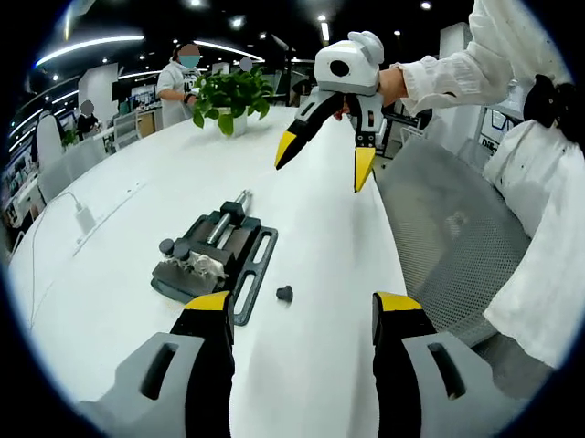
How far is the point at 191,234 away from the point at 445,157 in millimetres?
466

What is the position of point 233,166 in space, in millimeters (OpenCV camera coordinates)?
(-172, -122, 474)

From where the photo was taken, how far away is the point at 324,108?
0.23 meters

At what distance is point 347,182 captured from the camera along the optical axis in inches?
17.73

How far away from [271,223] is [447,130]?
7.709 feet

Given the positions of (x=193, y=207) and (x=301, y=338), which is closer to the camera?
(x=301, y=338)

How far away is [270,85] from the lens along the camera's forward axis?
64.6cm

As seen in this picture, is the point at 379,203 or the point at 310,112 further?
the point at 379,203

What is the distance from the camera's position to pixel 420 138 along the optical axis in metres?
0.35

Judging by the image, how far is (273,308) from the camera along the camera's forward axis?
19.1 centimetres

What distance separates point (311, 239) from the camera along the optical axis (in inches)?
11.20

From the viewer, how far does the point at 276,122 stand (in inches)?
38.51

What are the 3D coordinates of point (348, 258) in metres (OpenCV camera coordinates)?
(0.068, 0.063, 0.258)

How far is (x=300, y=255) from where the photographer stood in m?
0.26

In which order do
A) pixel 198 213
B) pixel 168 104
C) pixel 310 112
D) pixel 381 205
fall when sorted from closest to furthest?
pixel 310 112
pixel 198 213
pixel 381 205
pixel 168 104

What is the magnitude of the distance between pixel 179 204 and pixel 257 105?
547 millimetres

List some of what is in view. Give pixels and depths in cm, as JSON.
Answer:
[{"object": "vise", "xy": [213, 254], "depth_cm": 18.8}, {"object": "stopper", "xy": [284, 293], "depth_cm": 19.6}]

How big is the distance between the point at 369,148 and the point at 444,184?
202mm
